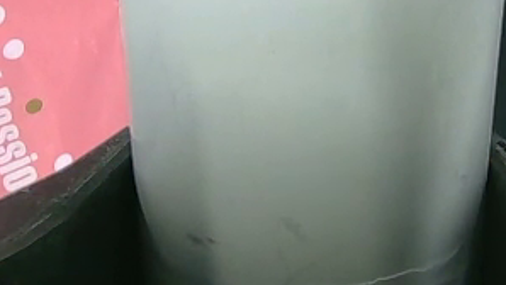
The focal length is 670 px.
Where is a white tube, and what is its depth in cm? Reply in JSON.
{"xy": [313, 16], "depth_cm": 8.4}
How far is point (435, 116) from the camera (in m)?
0.10
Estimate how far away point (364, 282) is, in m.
0.10
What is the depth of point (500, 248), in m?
0.11
